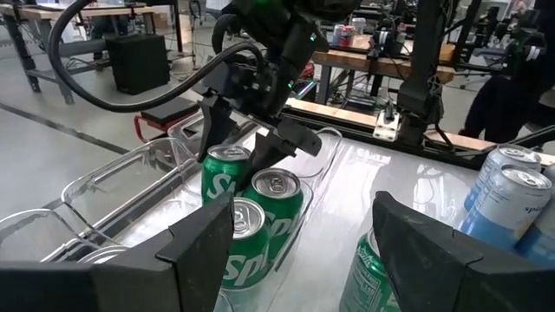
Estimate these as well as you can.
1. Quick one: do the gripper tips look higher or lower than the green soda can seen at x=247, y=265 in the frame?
higher
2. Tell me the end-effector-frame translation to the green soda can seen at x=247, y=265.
left 0.039 m, down 0.122 m, forward 0.108 m
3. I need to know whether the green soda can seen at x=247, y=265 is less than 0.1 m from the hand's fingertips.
no
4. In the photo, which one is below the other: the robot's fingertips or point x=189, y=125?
the robot's fingertips
